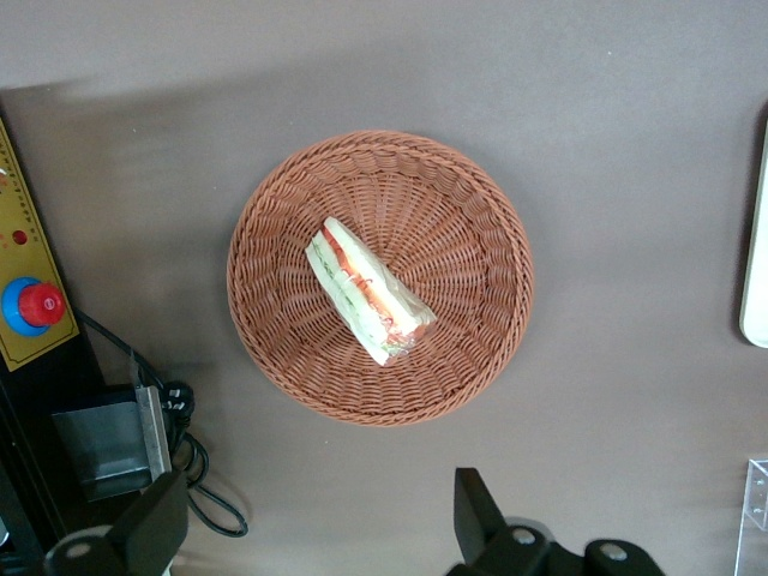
> If you stood where the camera is, facing the same way, which way, right or left, would you turn your head to look straight at the red stop button at (x=40, y=304)?
Left
> Suppose a sheet of paper hides the photo's right half. Would most of the red stop button at (x=40, y=304) be hidden?
No
